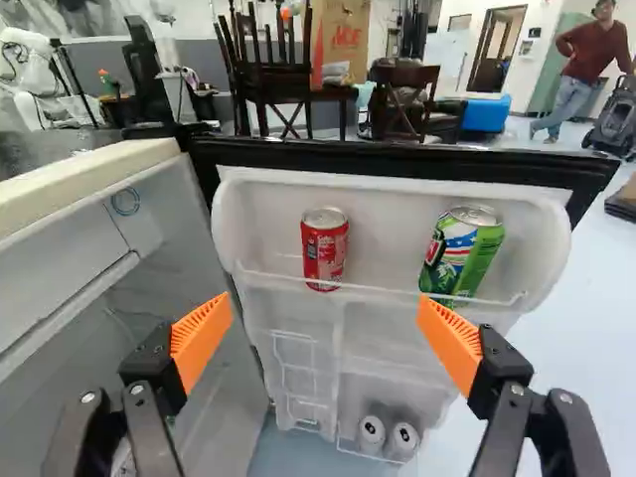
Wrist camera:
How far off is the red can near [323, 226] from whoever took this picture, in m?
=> Estimated at 0.263 metres.
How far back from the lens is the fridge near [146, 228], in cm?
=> Roughly 35.6 centimetres from the viewpoint.
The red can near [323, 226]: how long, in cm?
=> Best guess, 9.0 centimetres.
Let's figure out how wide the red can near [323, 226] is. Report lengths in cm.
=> Around 5.1 centimetres across.
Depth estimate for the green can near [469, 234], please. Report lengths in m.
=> Depth: 0.233 metres.
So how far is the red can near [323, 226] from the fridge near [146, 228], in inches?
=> It comes to 11.2 inches.
